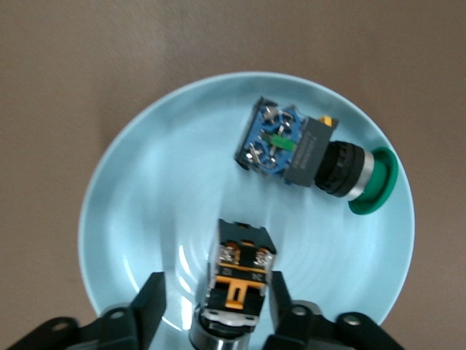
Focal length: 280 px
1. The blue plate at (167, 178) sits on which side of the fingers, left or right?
left
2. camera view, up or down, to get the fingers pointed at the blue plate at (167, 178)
up
